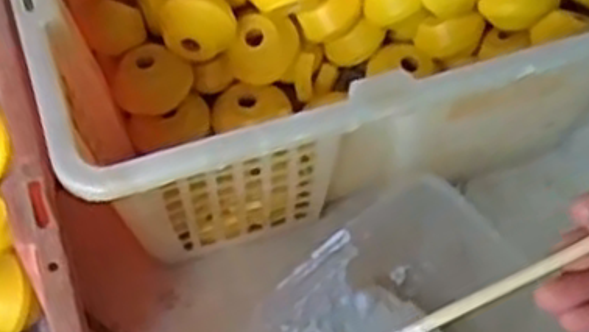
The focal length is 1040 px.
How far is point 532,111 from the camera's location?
1.933 ft

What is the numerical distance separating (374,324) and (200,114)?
17.2 centimetres

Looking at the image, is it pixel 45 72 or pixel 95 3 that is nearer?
pixel 45 72

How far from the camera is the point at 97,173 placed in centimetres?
47.4

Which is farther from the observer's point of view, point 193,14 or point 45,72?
point 193,14

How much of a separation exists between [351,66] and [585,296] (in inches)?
13.73

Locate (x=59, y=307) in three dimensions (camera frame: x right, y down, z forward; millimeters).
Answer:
(-101, 61, 445)

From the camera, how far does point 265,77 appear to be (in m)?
0.650

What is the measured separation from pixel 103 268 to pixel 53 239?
0.508 feet

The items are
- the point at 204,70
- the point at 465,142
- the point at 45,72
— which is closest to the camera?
the point at 45,72

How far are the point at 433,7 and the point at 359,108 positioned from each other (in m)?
0.148

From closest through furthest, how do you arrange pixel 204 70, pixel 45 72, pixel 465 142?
pixel 45 72 → pixel 465 142 → pixel 204 70

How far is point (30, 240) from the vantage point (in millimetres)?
462

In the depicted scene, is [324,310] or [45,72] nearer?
[45,72]

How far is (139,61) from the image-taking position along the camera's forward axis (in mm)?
632

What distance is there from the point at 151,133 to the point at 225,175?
0.122 metres

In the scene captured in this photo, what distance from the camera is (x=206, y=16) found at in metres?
0.614

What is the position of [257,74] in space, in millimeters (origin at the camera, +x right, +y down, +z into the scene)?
(-23, -57, 649)

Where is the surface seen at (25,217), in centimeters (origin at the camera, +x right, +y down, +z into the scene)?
(-12.0, 2.3, 46.6)

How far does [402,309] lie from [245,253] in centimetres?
10.3

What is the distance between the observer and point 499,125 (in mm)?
588

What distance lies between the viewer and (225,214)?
1.988 ft

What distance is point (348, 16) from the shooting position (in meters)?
0.658
